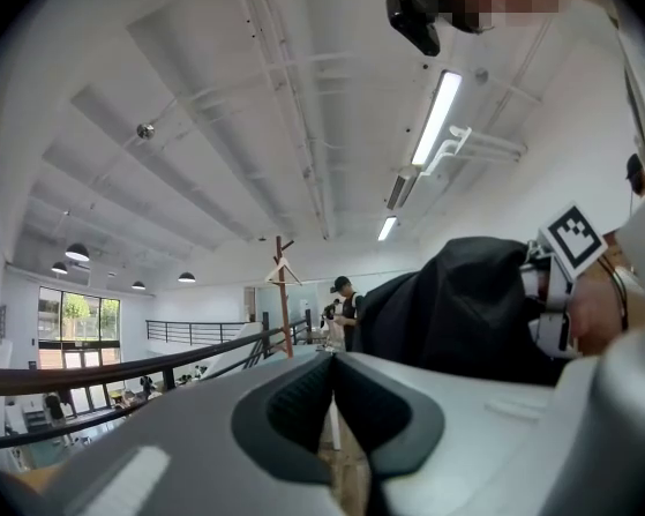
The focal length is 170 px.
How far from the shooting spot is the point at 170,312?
530.3 cm

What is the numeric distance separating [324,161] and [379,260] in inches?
136.75

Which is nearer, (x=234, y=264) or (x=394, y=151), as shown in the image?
(x=394, y=151)

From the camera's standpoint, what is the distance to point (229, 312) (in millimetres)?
5277

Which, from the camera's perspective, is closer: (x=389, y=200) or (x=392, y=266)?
(x=389, y=200)

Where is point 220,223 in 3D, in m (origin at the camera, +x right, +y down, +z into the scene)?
(-2.623, -0.912, 4.139)

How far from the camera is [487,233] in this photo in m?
2.386

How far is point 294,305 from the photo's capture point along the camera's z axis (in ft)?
18.411

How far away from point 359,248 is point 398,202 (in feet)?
8.774

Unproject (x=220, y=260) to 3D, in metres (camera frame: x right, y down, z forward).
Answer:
(-3.519, 0.056, 5.580)

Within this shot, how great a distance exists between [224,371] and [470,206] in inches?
181.99

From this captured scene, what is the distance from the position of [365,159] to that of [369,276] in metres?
3.319

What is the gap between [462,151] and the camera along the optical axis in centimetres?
165.7

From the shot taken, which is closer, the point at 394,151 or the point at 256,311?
the point at 394,151

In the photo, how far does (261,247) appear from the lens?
559.0 centimetres

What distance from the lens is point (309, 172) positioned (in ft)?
9.175

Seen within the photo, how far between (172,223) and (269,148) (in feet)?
11.676

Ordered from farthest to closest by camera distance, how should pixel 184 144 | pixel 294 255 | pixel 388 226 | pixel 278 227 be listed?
1. pixel 294 255
2. pixel 278 227
3. pixel 388 226
4. pixel 184 144

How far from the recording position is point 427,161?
75.81 inches

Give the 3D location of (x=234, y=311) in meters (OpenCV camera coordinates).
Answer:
(-2.908, 1.733, 5.276)

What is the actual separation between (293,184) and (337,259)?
107.37 inches

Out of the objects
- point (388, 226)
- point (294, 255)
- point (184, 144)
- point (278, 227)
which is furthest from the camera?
point (294, 255)

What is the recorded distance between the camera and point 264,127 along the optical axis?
6.711ft
